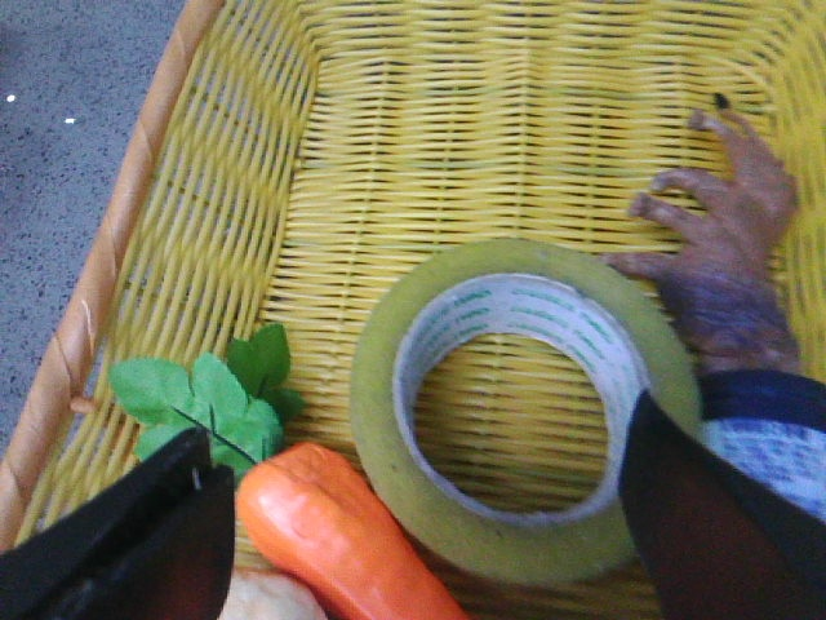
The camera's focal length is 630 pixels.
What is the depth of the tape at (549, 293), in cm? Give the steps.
Physical span ≈ 11.2 cm
Opposite edges: (439, 554), (594, 259)
Span in pixels = sqrt((594 - 439)^2 + (554 - 259)^2) = 333 px
Depth = focal length * physical span / span in pixels = 630 * 11.2 / 333 = 21.2 cm
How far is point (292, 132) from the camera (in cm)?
31.7
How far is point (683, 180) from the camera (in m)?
0.261
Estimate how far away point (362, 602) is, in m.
0.200
